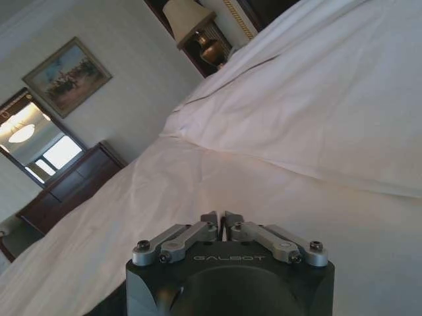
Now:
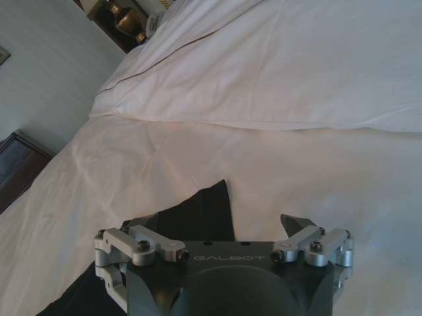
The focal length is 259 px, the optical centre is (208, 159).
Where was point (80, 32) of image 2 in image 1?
[170, 60]
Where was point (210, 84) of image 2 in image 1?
[270, 112]
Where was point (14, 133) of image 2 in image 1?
[99, 143]
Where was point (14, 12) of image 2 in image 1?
[121, 43]
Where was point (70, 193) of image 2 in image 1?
[115, 209]
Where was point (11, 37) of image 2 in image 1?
[115, 63]
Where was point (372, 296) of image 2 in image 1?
out of view
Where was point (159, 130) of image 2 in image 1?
[211, 159]
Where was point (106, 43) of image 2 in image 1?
[191, 71]
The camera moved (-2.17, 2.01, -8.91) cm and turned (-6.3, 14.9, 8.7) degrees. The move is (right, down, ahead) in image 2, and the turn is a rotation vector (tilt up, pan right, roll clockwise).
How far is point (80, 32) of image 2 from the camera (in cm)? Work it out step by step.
Match in image 1: (170, 60)
Lens distortion: small
Corrected for the turn = (170, 60) rotated by (6.3, -14.9, -8.7) degrees = (73, 29)
Parallax in x = 73 - 80 = -7 px, too small to triangulate
Depth by eye ≈ 301.6 cm
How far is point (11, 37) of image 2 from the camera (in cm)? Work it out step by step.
Match in image 1: (115, 63)
Lens distortion: small
Corrected for the turn = (115, 63) rotated by (6.3, -14.9, -8.7) degrees = (2, 35)
Parallax in x = 2 - 11 = -9 px, too small to triangulate
Depth by eye ≈ 269.7 cm
